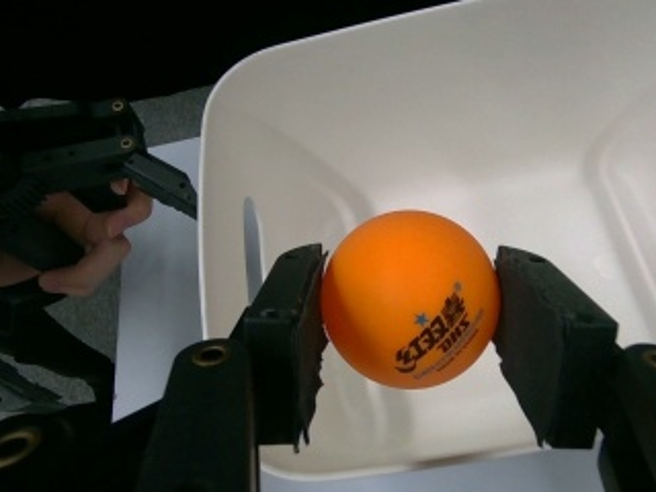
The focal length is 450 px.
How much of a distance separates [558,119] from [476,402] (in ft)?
0.62

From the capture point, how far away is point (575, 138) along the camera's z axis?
296 mm

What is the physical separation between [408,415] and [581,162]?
217mm

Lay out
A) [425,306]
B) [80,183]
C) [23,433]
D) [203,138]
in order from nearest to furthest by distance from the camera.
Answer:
[23,433] → [425,306] → [203,138] → [80,183]

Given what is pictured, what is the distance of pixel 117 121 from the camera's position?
0.717 ft

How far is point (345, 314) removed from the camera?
9.0 centimetres

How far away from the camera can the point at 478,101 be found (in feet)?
0.85

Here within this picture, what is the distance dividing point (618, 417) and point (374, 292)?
45mm

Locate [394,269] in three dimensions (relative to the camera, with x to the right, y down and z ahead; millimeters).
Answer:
(13, 5, 86)

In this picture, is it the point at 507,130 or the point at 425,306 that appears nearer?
the point at 425,306

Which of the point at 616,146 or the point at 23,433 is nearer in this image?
the point at 23,433

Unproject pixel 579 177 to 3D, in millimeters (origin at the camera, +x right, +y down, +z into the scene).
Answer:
(184, -50, 311)

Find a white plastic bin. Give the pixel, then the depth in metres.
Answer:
[564,132], 0.290 metres

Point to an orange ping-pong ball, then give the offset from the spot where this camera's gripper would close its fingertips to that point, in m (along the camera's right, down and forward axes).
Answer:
(408, 300), offset (-0.003, 0.004, -0.027)

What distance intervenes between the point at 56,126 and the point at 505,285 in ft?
0.70

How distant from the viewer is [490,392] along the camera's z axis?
262mm

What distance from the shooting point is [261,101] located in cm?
22.3

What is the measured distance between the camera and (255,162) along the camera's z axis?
0.23 m

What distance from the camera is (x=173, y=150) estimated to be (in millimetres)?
394
